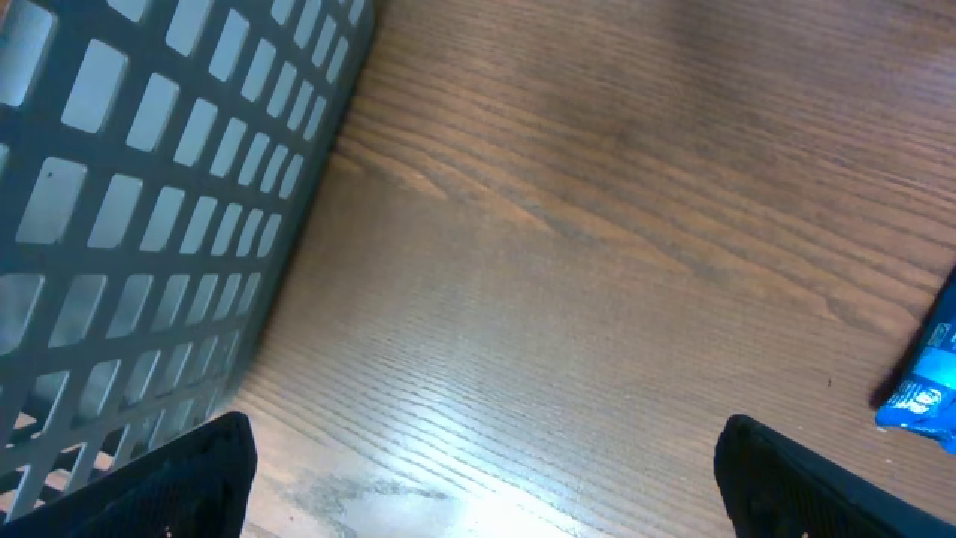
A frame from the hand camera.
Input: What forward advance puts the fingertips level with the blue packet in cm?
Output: 13.5 cm
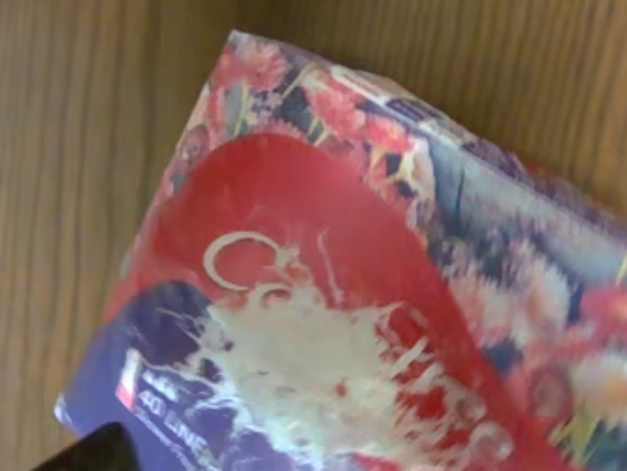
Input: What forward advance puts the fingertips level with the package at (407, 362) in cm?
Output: 3.0 cm
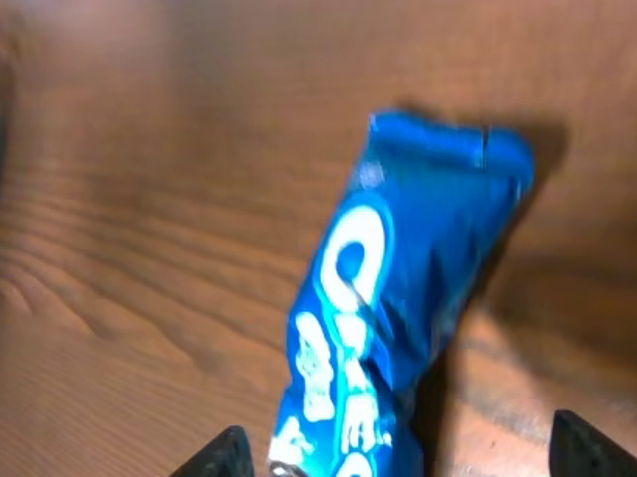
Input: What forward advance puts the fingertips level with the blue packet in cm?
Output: 6.2 cm
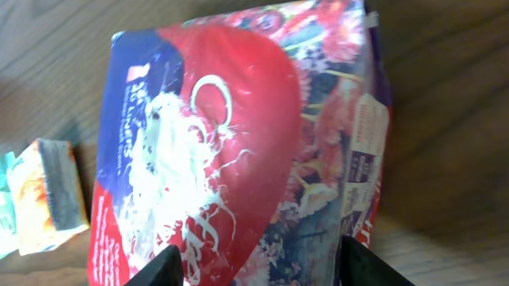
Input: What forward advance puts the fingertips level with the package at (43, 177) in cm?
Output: 10.5 cm
